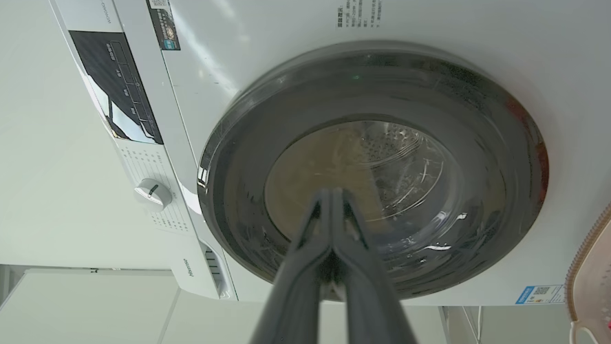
If you stretched a string from the surface at [512, 289] straight to the surface at [310, 70], how long would it be? Roughly is fine. Say it as you would aloud.
Answer:
Sixty centimetres.
Can you tell how far the surface at [310, 70] is from the camera? Roughly is fine. Say it as you would aloud.
Answer:
Thirty-five centimetres.
What's the depth to the surface at [512, 289]? Roughly is fine. Say it as you would aloud.
Answer:
Sixty-four centimetres.
Quick one: depth of the surface at [258, 108]? Roughly is fine. Say it as you would aloud.
Answer:
Thirty-eight centimetres.
Please tell me the depth of the surface at [109, 184] as seen from the camera. Roughly is fine. Say it as you would aloud.
Answer:
One hundred thirty-four centimetres.
